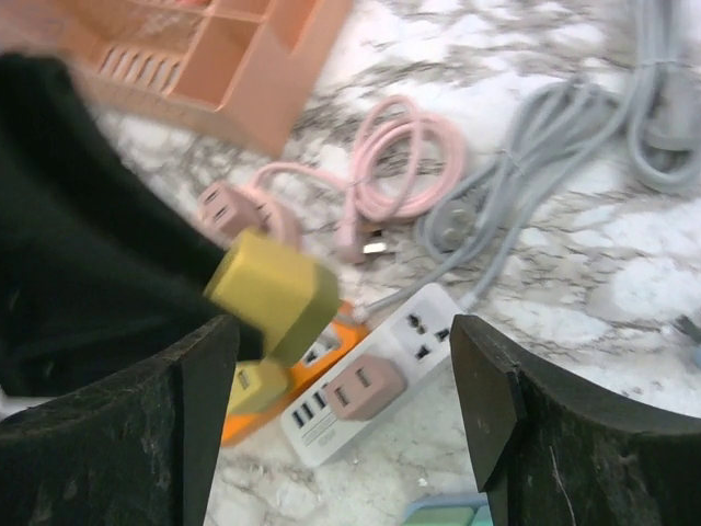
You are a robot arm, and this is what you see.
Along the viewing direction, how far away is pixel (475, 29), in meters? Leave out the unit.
0.405
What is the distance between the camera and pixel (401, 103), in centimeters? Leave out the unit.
41.3
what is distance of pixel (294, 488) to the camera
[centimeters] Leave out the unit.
37.0
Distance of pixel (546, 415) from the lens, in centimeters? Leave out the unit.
7.5
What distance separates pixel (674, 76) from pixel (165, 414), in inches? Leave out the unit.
13.8
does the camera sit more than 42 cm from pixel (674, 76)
No
